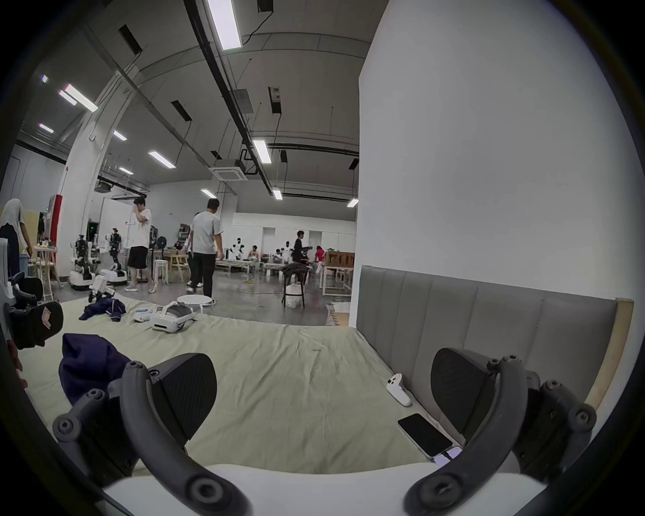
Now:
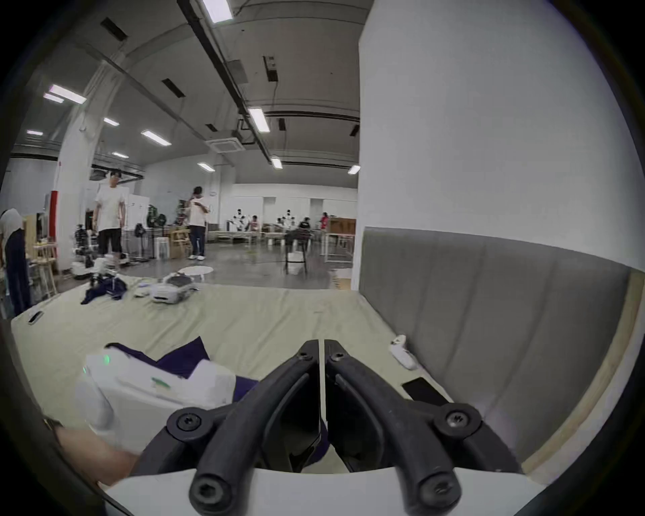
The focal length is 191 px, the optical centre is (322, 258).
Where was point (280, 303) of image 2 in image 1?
[279, 339]
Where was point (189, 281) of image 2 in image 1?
[189, 311]
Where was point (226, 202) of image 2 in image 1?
[227, 230]
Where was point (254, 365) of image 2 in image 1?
[252, 403]
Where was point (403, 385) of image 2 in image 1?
[399, 421]
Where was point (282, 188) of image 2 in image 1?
[282, 219]
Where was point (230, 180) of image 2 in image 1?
[231, 208]
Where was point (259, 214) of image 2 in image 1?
[258, 244]
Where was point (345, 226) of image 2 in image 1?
[343, 260]
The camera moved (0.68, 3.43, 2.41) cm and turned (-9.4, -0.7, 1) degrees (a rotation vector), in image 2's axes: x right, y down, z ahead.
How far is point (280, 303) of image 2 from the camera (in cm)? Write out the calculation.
Same point in image 1: (279, 339)
Lens distortion: too large to triangulate
Estimated depth: about 84.7 cm
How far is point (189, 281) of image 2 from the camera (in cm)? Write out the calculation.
Same point in image 1: (189, 311)
Lens distortion: too large to triangulate
Estimated depth: about 85.6 cm
